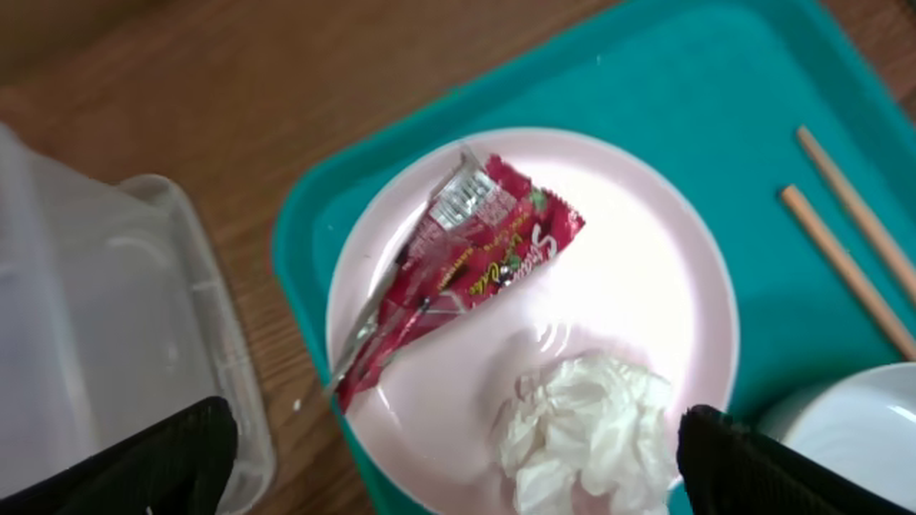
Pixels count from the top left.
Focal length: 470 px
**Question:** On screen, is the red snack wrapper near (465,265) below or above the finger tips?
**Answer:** Above.

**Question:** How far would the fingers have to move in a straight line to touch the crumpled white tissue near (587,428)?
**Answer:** Around 4.7 in.

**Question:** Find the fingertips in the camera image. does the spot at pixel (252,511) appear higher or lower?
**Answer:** Lower.

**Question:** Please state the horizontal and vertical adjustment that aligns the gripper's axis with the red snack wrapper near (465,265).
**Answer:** 0.1 in to the right; 0.8 in down.

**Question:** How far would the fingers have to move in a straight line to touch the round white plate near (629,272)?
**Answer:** Around 6.2 in.

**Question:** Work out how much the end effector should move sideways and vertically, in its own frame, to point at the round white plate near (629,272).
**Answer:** 3.3 in to the right; 1.3 in down.

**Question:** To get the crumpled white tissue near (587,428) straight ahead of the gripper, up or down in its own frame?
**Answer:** Down.

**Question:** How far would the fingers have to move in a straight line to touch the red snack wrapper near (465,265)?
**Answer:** Around 4.5 in.

